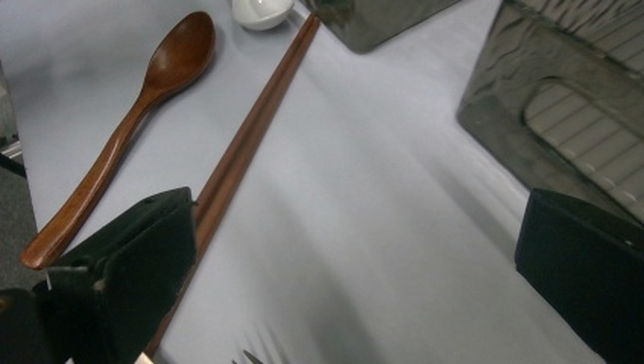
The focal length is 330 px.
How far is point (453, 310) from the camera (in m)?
0.14
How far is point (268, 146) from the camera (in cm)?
19.4
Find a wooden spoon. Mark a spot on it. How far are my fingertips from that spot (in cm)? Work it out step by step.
Where the fingertips would meet: pixel (347, 200), depth ≈ 11.2 cm
Wooden spoon: pixel (151, 84), depth ≈ 21.0 cm
Ahead = object depth - fingertip depth = 21.0 - 11.2 = 9.8 cm
Right of the fingertips ≈ -11.8 cm
Down from the fingertips ≈ -6.9 cm
Total distance = √(ahead² + right² + down²) = √(9.8² + (-11.8)² + (-6.9)²) = 16.8 cm
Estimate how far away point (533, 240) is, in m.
0.08
